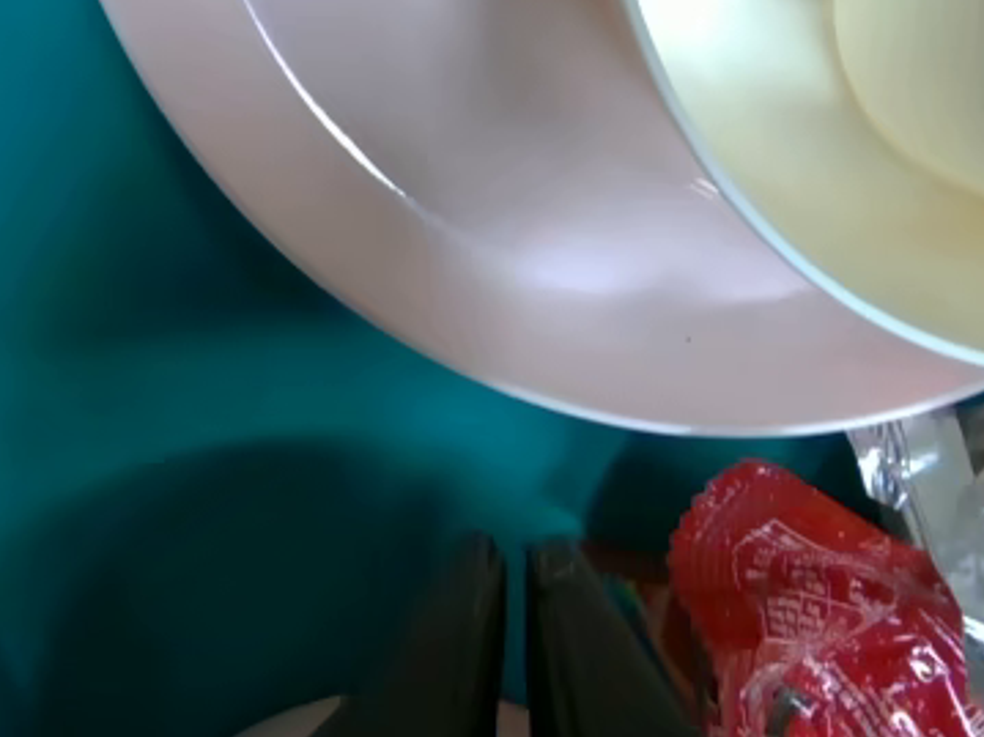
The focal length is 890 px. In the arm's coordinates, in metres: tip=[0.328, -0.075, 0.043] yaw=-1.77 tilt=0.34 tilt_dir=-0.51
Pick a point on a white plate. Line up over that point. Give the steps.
White plate: at (445, 146)
Going straight down, the gripper lands at: (478, 427)
Offset right in the image ≈ -0.005 m
Offset up in the image ≈ 0.045 m
Image right, in the arm's axes = (cos(yaw), sin(yaw)) = (cos(-1.77), sin(-1.77)) = (-0.198, -0.980)
Image up, in the arm's axes = (-sin(yaw), cos(yaw)) = (0.980, -0.198)
Move = offset right * image right + offset up * image up = -0.005 * (-0.198, -0.980) + 0.045 * (0.980, -0.198) = (0.045, -0.004) m
Goal = tip + move = (0.328, -0.075) + (0.045, -0.004) = (0.373, -0.079) m
Length of the move = sqrt(0.045^2 + (-0.004)^2) = 0.045 m
Lined up to begin with (within 0.02 m)? 0.045 >= 0.02, so no
